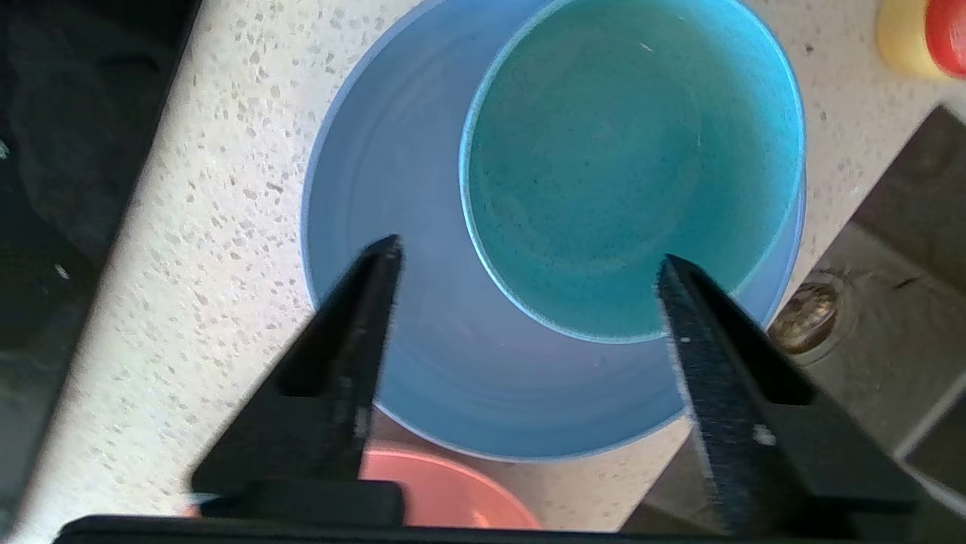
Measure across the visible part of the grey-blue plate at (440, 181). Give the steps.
Physical span ≈ 17.4 cm
Edges: (389, 28), (535, 460)
Apparent span = sqrt((535 - 389)^2 + (460 - 28)^2) = 456 px
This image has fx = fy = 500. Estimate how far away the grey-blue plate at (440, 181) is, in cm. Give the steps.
Depth = focal length * physical span / apparent span = 500 * 17.4 / 456 = 19.1 cm
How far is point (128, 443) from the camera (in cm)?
20.8
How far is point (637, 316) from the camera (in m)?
0.177
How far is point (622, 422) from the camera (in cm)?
22.4
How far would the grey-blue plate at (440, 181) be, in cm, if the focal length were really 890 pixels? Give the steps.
Depth = focal length * physical span / apparent span = 890 * 17.4 / 456 = 34.0 cm
